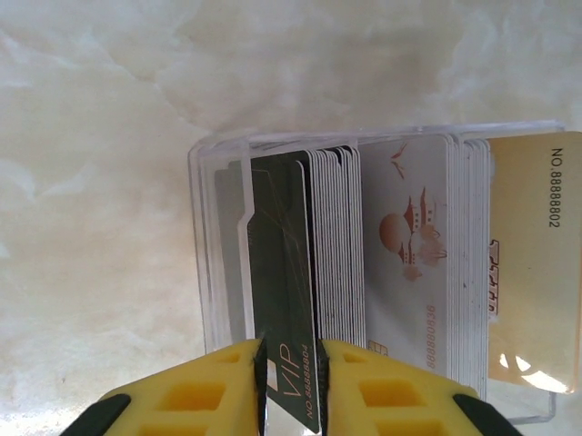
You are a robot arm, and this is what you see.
Operator: If the box drawn around the dark VIP card located at (277,226) is expanded until it covers the tan card located at (536,193) too, which vertical edge of the box stays where it was, the left or right one?
(a) right
(b) left
Robot: (b)
Operator: Which way should the wrist camera pan, left or right, to push the tan card located at (536,193) out of the image soonest?
(a) left
(b) right
Robot: (a)
